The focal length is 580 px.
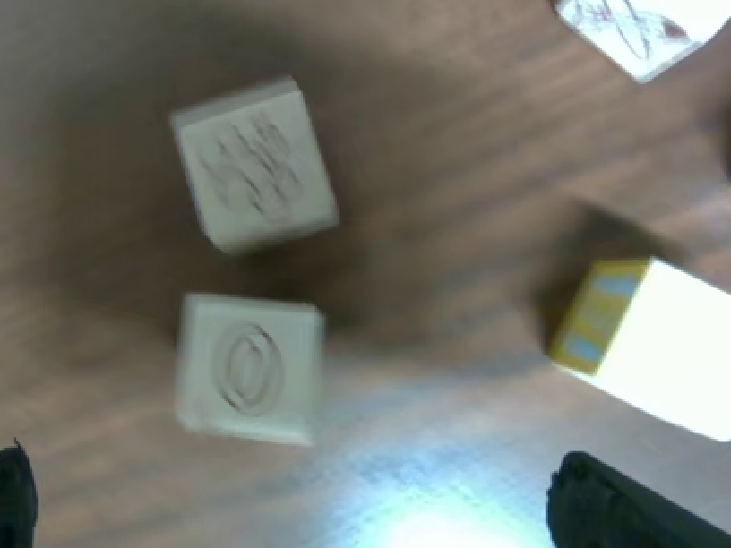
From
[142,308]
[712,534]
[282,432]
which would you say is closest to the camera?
[712,534]

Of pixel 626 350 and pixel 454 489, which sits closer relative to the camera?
pixel 626 350

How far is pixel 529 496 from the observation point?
0.542 ft

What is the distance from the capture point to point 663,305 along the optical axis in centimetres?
13.8

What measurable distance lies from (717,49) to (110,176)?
0.571 feet

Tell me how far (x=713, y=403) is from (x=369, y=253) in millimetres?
87

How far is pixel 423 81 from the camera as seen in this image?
167 mm

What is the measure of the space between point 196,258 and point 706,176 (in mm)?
143

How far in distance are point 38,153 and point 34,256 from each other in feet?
0.100

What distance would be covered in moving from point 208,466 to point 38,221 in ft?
0.283

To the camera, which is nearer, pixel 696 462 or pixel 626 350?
pixel 626 350

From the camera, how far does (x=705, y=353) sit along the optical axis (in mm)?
138

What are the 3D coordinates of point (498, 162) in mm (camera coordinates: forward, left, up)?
(168, -36, 31)

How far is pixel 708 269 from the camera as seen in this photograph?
0.561ft

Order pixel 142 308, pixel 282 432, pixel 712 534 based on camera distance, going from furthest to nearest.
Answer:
1. pixel 142 308
2. pixel 282 432
3. pixel 712 534

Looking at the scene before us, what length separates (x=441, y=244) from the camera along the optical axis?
0.166m

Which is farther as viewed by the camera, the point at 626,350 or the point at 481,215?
the point at 481,215

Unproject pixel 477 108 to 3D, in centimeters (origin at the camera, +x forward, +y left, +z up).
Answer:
(16.8, -3.1, 4.6)

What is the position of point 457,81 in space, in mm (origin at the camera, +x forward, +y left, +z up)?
(168, -25, 54)

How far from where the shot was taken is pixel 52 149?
0.159 metres

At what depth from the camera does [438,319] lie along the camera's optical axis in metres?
0.165

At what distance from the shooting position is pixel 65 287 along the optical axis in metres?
0.158

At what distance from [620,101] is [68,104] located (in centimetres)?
15.7
